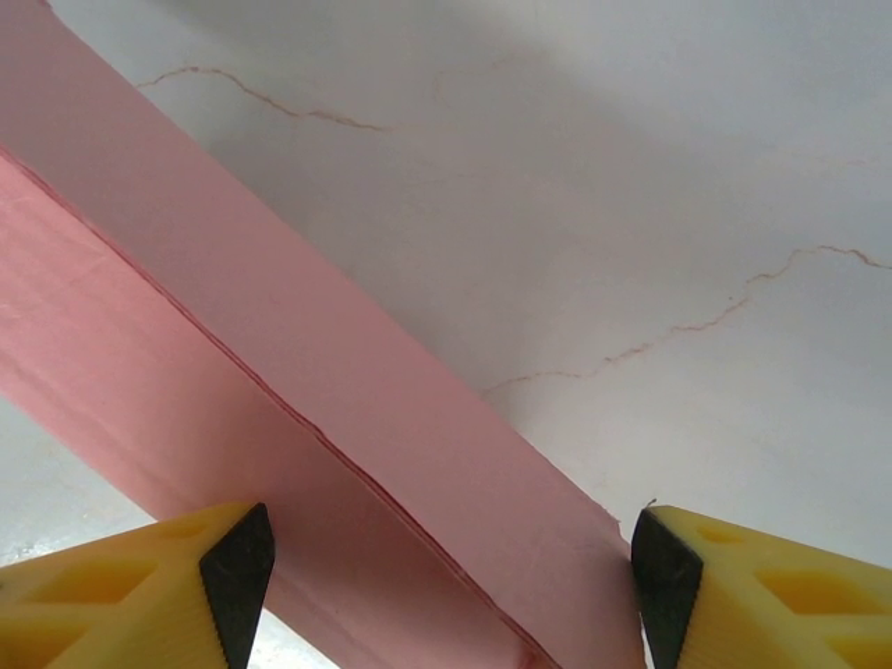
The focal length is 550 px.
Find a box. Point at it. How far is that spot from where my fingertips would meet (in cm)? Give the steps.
Where the fingertips would meet: pixel (451, 530), depth ≈ 9.4 cm
Box: pixel (280, 390), depth ≈ 8.7 cm
Ahead = object depth - fingertip depth = 8.7 - 9.4 = -0.7 cm
Right of the fingertips ≈ -2.7 cm
Down from the fingertips ≈ -2.5 cm
Straight-line distance = √(ahead² + right² + down²) = √((-0.7)² + (-2.7)² + (-2.5)²) = 3.7 cm
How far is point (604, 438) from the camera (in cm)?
20.2
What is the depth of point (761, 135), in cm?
20.8
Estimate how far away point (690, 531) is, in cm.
7.9
